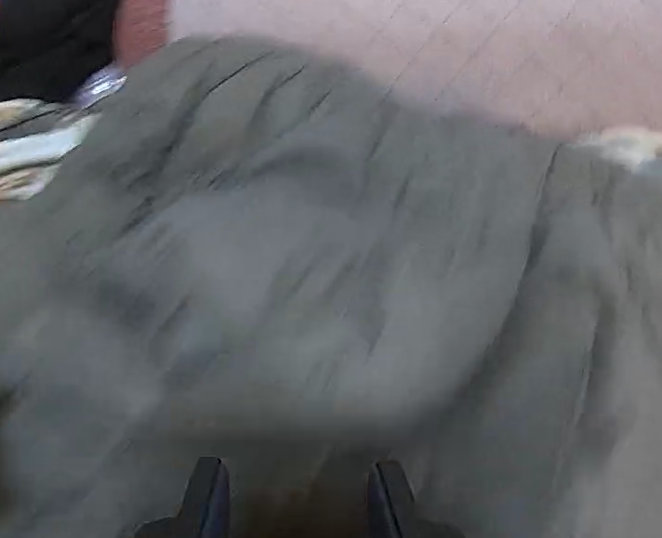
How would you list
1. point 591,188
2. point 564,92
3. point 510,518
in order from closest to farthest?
1. point 510,518
2. point 591,188
3. point 564,92

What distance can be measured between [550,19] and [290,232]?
1.035 feet

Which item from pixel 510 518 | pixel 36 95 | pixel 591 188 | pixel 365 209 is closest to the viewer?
pixel 510 518

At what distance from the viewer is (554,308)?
0.20 metres

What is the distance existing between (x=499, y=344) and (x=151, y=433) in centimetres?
11.9

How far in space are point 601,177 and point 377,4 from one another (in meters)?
0.24

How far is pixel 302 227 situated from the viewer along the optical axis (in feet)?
0.66

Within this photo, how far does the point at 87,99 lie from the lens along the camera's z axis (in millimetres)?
598

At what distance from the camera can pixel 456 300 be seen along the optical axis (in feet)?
0.59

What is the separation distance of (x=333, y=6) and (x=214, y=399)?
36.7cm

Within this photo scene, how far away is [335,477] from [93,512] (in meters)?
0.11

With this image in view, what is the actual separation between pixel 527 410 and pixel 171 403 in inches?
4.48

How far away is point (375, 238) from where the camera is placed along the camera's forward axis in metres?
0.20

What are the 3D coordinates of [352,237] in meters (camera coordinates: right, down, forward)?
(0.008, -0.011, 0.198)

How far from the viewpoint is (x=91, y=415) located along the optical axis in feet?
0.62

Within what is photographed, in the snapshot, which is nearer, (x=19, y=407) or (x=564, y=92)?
(x=19, y=407)

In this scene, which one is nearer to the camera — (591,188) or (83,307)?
(83,307)

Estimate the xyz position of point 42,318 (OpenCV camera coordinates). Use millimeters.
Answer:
(-120, 19, 216)

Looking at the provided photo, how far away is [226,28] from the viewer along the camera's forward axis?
0.47 m

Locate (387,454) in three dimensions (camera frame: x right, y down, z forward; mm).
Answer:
(17, 53, 158)

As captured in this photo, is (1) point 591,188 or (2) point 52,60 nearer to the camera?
(1) point 591,188

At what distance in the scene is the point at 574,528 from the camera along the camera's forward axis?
15.0cm

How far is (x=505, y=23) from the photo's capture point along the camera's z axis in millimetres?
396
